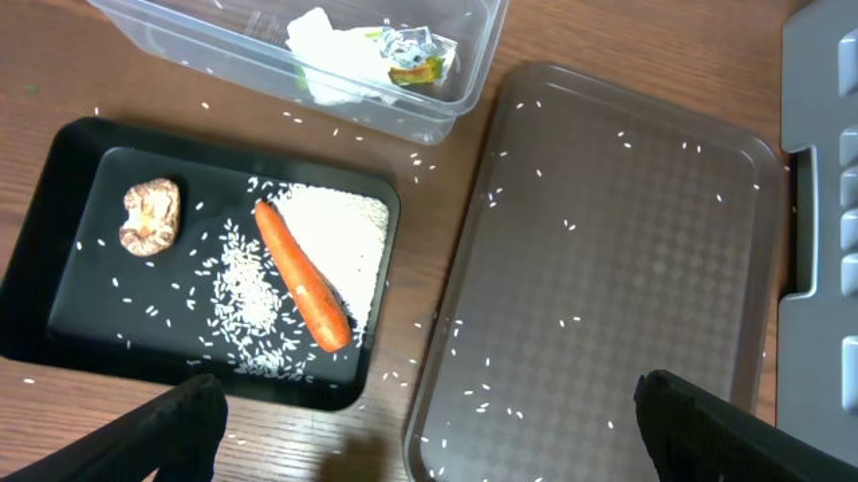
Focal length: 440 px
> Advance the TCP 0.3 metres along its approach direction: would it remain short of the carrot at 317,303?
No.
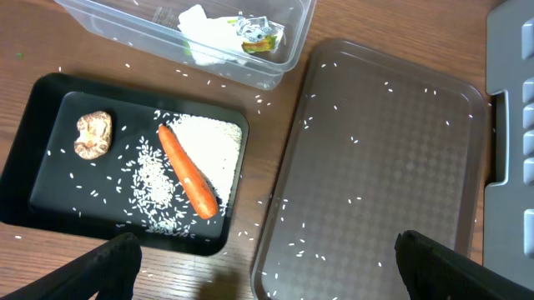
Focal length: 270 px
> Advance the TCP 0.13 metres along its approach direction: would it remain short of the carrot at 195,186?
Yes.
